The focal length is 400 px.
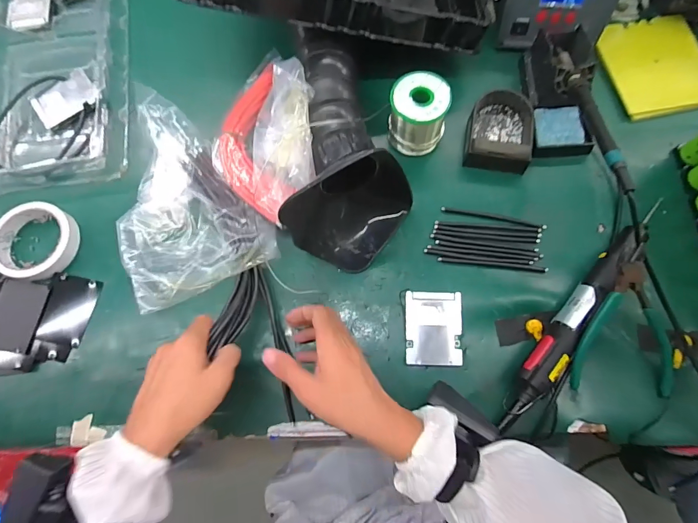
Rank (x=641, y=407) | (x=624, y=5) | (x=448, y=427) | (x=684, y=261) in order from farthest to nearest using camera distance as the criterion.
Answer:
(x=624, y=5) → (x=684, y=261) → (x=641, y=407) → (x=448, y=427)

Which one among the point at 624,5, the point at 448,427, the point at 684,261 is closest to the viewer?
the point at 448,427

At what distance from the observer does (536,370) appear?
390 millimetres

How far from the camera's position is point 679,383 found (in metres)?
0.404

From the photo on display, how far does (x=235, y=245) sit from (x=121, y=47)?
1.193 feet

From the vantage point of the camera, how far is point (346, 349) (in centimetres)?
35.9

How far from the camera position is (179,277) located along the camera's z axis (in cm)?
45.1

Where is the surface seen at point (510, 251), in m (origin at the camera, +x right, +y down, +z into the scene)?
(0.192, -0.011, 0.468)

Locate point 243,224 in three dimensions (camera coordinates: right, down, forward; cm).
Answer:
(-12.3, -4.4, 46.9)

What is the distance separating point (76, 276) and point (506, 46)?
62.8 centimetres

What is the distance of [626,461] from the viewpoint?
0.957 meters

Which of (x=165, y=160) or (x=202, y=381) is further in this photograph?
(x=165, y=160)

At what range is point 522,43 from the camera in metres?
0.533

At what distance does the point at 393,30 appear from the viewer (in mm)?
523

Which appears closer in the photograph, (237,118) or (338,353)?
(338,353)

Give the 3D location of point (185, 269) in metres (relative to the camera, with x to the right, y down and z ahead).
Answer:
(-0.182, 0.009, 0.446)

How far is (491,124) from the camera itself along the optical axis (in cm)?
51.5

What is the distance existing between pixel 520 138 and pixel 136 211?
0.482 metres

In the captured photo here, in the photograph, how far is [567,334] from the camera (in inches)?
15.76

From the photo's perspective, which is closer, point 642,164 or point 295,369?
point 295,369

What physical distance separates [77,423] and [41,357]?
86 mm

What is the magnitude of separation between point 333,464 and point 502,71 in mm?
579

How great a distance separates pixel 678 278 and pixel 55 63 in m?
0.891
